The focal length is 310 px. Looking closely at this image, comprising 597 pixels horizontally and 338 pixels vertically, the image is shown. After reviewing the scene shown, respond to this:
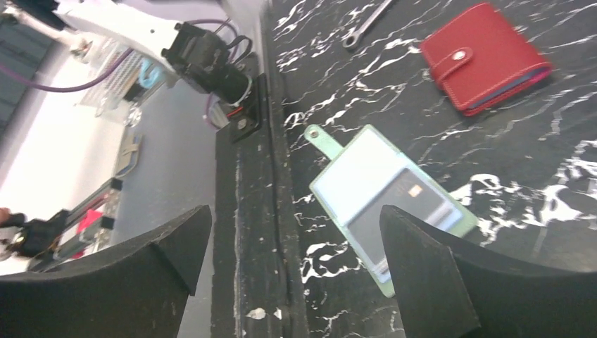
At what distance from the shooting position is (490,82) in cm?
27.1

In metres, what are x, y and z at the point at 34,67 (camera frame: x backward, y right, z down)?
(-2.209, -1.938, -0.762)

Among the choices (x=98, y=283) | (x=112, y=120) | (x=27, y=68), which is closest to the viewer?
(x=98, y=283)

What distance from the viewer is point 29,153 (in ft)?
6.334

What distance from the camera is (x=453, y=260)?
0.075 m

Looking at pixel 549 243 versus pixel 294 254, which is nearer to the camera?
pixel 549 243

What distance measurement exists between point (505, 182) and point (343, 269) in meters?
0.168

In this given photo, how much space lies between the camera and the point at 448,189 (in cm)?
28.0

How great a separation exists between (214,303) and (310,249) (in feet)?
0.548

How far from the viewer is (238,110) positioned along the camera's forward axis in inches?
21.43

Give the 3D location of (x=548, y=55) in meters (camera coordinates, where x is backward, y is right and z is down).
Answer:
(-0.267, 0.221, -0.103)

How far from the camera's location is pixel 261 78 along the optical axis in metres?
0.553

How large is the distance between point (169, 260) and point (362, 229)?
0.226 m

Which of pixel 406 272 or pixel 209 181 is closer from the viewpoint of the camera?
pixel 406 272

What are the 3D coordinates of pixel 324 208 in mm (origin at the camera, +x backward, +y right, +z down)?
(-349, 30, 41)

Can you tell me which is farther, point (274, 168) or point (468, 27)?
point (274, 168)

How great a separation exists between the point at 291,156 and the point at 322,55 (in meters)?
0.169

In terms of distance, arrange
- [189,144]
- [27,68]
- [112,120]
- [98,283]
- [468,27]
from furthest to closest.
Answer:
[27,68] > [112,120] > [189,144] > [468,27] > [98,283]

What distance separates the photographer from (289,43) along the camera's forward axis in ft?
1.780

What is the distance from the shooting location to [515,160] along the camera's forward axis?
0.833ft

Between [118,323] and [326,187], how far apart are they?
28.7 cm

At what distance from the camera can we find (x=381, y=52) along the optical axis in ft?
1.298

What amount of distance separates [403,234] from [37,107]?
2780 millimetres
